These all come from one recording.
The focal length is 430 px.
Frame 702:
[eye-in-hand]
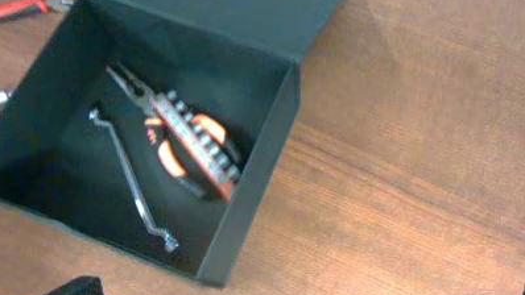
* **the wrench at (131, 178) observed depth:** 39.8 cm
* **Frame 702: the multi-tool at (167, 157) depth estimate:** 38.7 cm
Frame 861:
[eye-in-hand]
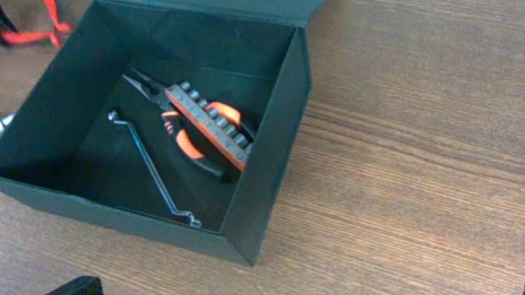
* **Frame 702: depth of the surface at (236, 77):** 40.4 cm
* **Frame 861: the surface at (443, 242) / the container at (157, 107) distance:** 29.0 cm
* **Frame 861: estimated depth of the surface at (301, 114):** 39.3 cm
